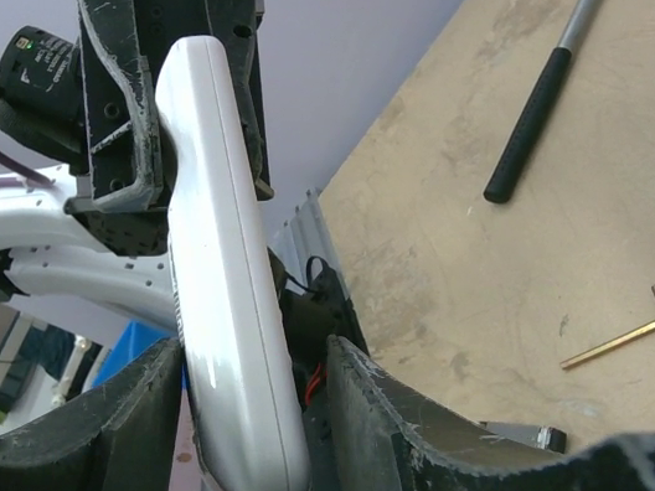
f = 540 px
depth to the surface at (458, 47) (inches): 23.8
the surface at (201, 82)/the surface at (292, 70) farther from lens: surface at (292, 70)
nearer the camera, the surface at (571, 99) or the surface at (447, 459): surface at (447, 459)
the surface at (458, 227) depth value (inches): 17.9
distance from camera to the surface at (128, 466) (inches): 3.0
the surface at (292, 70) to the surface at (571, 99) straight line (inches): 14.3
direct distance the surface at (458, 47)–the surface at (128, 466) (inches): 23.9
the surface at (201, 82)–the surface at (458, 227) distance (inches): 13.4
